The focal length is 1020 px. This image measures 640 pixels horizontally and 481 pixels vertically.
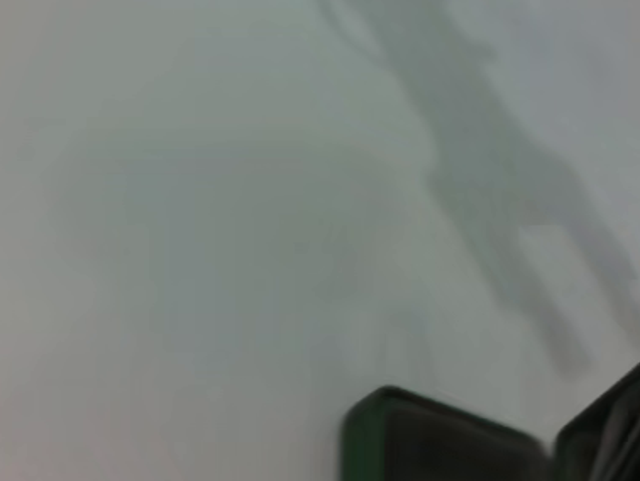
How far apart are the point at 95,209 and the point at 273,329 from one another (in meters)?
0.06

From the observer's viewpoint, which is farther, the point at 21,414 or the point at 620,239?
the point at 620,239

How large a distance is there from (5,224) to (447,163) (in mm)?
162

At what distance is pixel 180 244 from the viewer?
0.27 meters

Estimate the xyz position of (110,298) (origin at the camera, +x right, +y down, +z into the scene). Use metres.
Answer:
(-0.051, 0.014, 0.250)

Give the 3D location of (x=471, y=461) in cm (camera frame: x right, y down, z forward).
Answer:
(4.0, 5.9, 27.7)

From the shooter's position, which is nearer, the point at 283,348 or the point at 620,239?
the point at 283,348

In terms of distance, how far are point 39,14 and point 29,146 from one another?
0.151ft

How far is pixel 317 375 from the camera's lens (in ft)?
0.90

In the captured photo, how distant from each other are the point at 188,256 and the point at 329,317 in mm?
44

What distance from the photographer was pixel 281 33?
337 mm

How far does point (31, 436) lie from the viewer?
0.22m

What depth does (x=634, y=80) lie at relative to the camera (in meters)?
0.46

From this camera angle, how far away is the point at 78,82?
0.915 feet

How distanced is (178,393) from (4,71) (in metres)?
0.10

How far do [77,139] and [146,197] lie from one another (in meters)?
0.02

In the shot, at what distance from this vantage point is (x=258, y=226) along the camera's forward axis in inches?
11.39

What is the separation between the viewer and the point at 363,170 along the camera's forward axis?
12.82 inches

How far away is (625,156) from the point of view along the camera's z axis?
16.54 inches

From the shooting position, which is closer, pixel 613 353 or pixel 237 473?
pixel 237 473

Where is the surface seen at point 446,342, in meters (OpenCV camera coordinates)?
(0.038, 0.031, 0.309)
